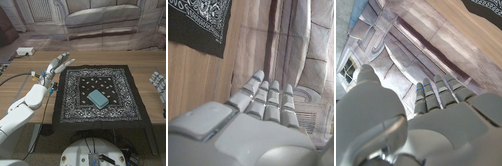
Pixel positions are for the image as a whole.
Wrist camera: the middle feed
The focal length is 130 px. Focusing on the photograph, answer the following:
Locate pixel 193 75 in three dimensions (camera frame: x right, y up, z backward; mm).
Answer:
(-123, 15, -330)

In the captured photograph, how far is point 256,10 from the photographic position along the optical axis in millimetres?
719

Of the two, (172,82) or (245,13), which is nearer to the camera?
(172,82)

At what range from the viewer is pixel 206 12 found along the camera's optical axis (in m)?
0.33

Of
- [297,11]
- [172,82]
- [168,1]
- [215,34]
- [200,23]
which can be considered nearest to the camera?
[168,1]

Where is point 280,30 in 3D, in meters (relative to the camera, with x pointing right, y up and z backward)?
(0.170, 0.273, -0.701)

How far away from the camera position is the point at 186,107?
0.32 m

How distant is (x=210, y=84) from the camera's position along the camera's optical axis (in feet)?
1.45

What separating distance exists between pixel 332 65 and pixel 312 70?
14.9cm

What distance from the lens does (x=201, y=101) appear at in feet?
1.31

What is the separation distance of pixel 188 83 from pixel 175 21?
120 millimetres

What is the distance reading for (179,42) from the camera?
0.841 ft

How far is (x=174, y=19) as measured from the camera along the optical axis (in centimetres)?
23.5

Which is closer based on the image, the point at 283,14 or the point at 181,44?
the point at 181,44

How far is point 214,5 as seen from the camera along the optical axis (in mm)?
357

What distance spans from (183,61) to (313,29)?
0.67 meters

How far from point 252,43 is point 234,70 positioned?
172mm
